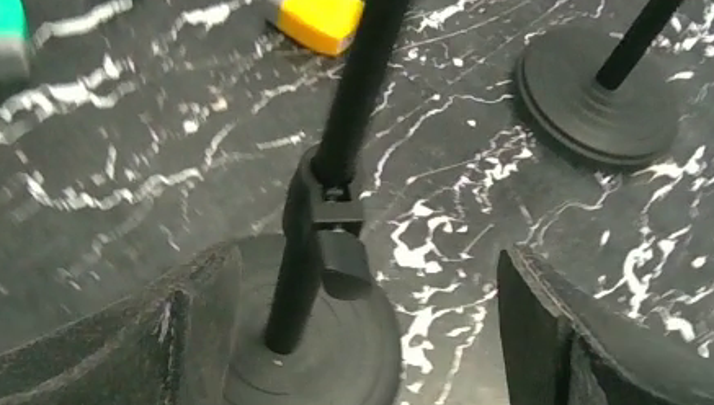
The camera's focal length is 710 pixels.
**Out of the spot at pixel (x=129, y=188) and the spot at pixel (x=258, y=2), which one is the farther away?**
Looks like the spot at pixel (x=258, y=2).

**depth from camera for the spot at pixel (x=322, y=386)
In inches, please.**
Estimated at 12.0 inches.

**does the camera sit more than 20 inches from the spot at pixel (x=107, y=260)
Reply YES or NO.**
NO

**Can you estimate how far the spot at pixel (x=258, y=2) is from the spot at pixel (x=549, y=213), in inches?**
Close to 8.6 inches.

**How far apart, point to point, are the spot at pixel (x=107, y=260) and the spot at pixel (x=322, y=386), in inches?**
They're about 4.6 inches apart.

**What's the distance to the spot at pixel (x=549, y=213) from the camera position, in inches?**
The depth is 15.6 inches.

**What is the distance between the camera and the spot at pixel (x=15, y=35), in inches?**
Roughly 14.3 inches.

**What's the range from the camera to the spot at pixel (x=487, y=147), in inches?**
16.3 inches, roughly.

